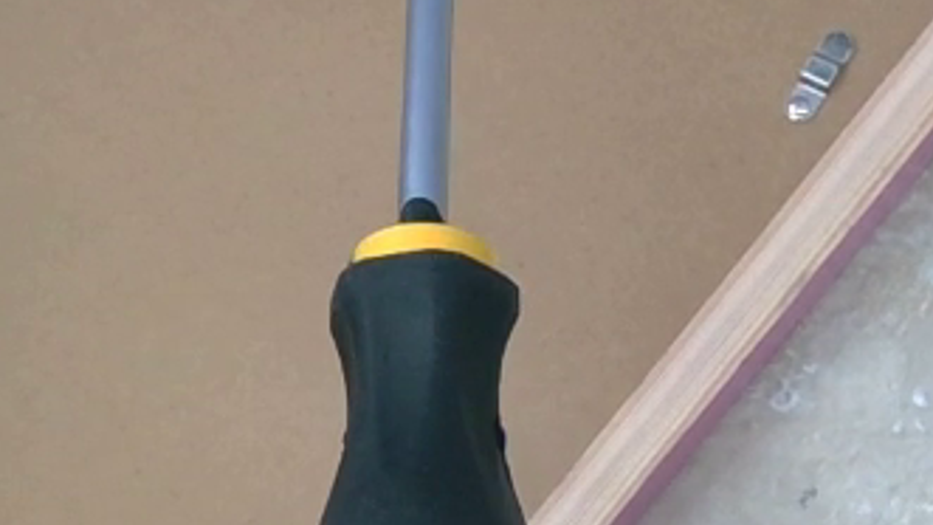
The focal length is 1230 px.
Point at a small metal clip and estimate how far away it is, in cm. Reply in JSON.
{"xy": [835, 49], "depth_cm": 29.7}
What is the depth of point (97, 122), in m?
0.374
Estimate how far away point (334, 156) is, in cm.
33.9
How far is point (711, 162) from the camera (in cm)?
30.4
